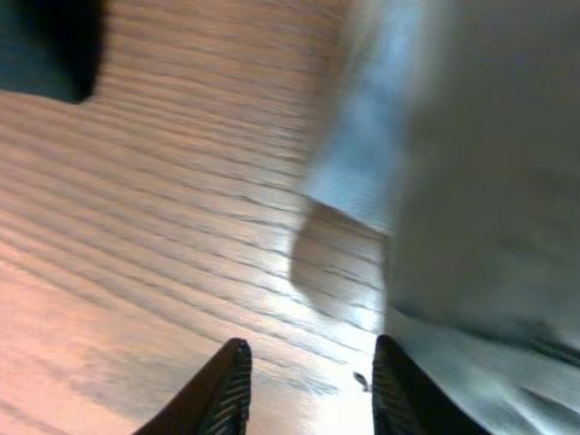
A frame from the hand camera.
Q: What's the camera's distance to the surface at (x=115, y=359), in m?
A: Around 0.150m
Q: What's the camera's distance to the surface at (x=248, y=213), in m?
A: Around 0.118m
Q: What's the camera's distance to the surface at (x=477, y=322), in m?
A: Around 0.107m
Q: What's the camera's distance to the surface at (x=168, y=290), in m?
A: Around 0.134m
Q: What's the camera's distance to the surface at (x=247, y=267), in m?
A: Around 0.123m
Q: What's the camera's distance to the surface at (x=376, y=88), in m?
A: Around 0.099m
